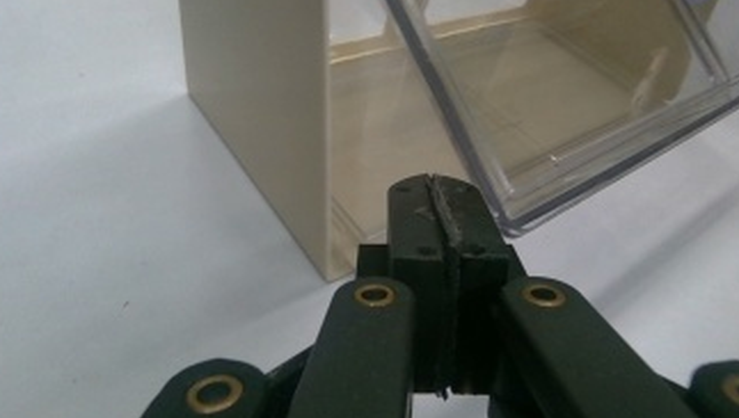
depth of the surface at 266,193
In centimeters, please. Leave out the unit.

20.4

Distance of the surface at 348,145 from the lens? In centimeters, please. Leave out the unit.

23.6

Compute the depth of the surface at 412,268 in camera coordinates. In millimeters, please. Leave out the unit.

81

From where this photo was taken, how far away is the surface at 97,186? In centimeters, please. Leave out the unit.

19.7

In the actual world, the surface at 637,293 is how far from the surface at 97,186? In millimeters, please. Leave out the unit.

229

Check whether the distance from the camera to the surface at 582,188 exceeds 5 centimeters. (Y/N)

Y.

